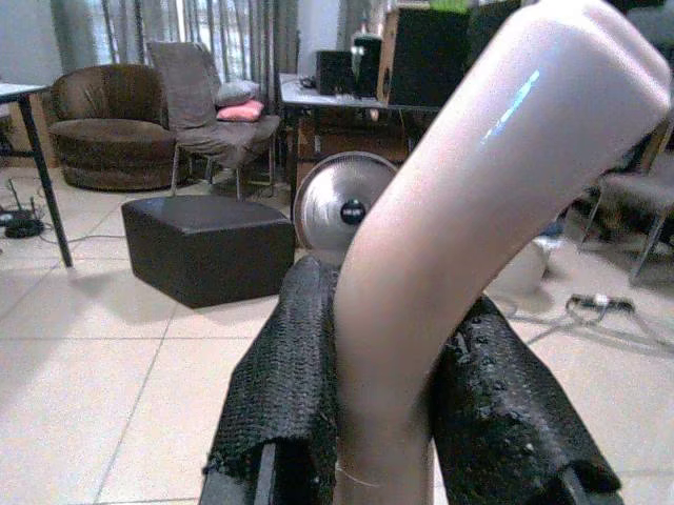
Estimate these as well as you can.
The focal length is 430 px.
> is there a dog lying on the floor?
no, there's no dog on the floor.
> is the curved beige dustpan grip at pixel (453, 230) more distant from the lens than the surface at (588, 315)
no
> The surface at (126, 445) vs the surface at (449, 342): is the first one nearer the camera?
no
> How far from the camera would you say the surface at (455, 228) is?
61 millimetres
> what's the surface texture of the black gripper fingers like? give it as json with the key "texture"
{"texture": "rough and bumpy"}
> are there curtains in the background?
yes, there are
